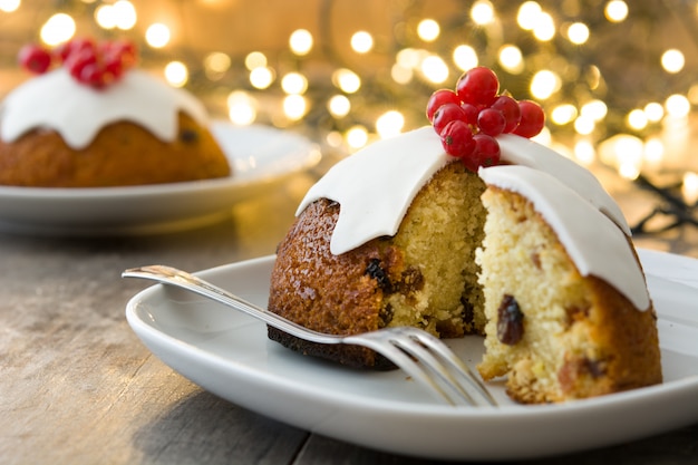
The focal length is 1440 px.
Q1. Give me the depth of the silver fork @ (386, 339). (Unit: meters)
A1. Roughly 0.372 meters from the viewpoint.

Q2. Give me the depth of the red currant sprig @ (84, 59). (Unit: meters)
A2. Roughly 0.597 meters from the viewpoint.

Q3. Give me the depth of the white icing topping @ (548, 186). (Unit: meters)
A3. Roughly 0.370 meters from the viewpoint.

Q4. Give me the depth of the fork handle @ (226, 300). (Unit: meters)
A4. Roughly 0.418 meters from the viewpoint.

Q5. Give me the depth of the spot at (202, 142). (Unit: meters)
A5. Roughly 0.625 meters from the viewpoint.

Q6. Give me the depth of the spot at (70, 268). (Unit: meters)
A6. Roughly 0.534 meters from the viewpoint.

